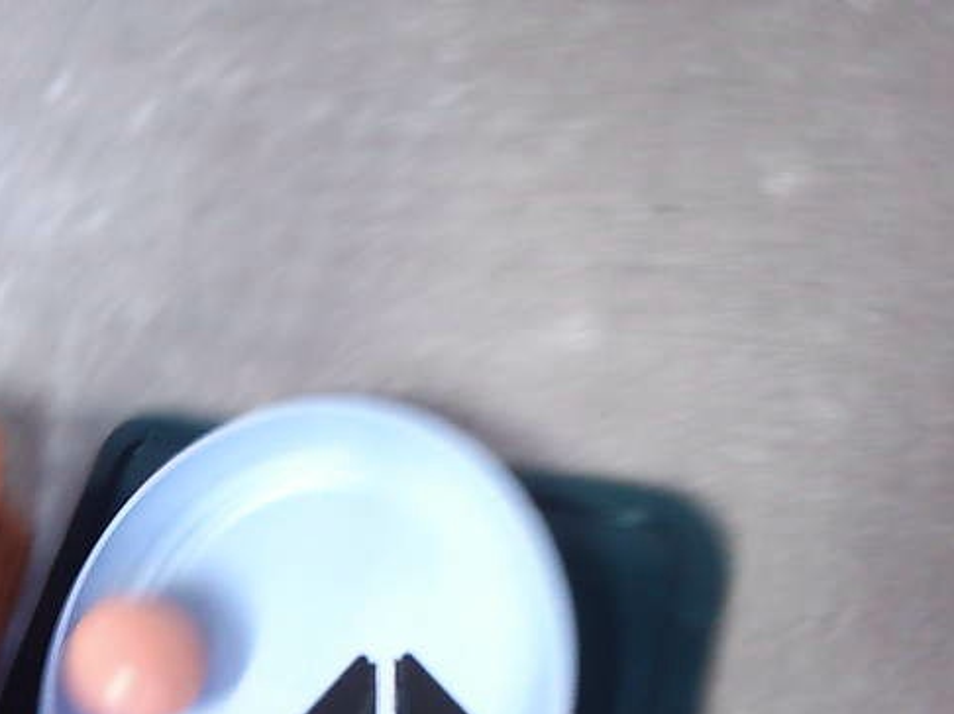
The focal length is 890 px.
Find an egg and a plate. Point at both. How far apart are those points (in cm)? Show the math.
Egg: pixel (136, 658), depth ≈ 31.0 cm
Plate: pixel (322, 530), depth ≈ 33.7 cm
Offset across the image ≈ 7.6 cm
Depth offset = 33.7 - 31.0 = 2.7 cm
Total distance = √(offset across the image² + depth offset²) = √(7.6² + 2.7²) = 8.1 cm
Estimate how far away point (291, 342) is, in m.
0.388
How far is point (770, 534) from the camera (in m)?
0.281
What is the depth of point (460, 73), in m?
0.400
